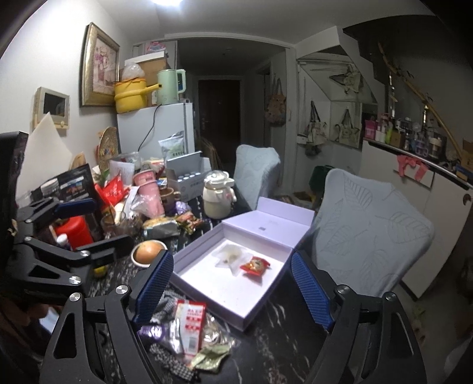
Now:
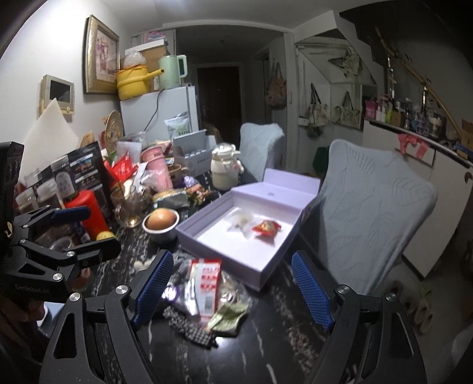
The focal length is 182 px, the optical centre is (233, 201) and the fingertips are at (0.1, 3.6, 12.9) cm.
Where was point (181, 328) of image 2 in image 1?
[166, 364]
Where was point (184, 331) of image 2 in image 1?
[169, 367]
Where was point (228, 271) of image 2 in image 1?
[213, 312]
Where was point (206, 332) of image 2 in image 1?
[189, 369]
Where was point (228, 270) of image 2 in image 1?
[213, 311]
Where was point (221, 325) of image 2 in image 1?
[203, 364]
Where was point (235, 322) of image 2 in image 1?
[217, 362]
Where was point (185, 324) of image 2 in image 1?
[170, 360]
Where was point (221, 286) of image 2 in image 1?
[205, 327]
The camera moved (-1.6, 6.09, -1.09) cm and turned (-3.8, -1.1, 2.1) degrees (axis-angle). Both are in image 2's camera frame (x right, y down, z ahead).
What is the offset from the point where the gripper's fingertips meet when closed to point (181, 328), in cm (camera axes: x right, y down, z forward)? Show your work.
In image 1: (166, 364)
Lens distortion: too large to triangulate
Depth ~ 22.1 cm
Right of the camera ~ -7.9 cm
Down from the camera ~ 19.4 cm
Offset = (right, down, depth) - fingertips = (-7.9, 19.4, 22.1) - (0.1, 3.6, 12.9) = (-8.0, 15.8, 9.2) cm
Between the fingers? no
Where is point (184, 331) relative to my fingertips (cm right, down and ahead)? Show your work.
In image 1: (169, 367)
Lens distortion: too large to triangulate
Depth ~ 21.9 cm
Right of the camera ~ -7.4 cm
Down from the camera ~ 19.9 cm
Offset = (right, down, depth) - fingertips = (-7.4, 19.9, 21.9) - (0.1, 3.6, 12.9) = (-7.5, 16.3, 9.0) cm
Between the fingers? no
